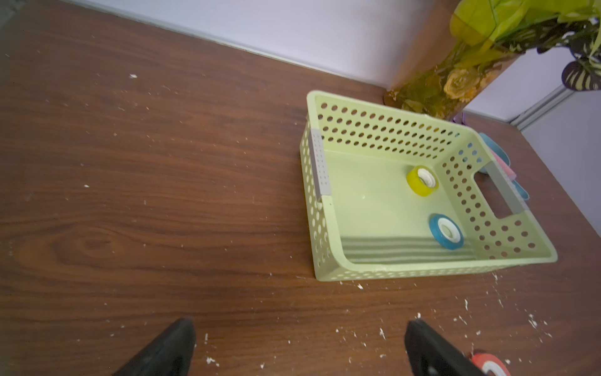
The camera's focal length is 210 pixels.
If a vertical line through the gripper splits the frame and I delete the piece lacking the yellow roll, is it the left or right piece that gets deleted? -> Left.
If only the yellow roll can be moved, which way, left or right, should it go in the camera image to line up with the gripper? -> Left.
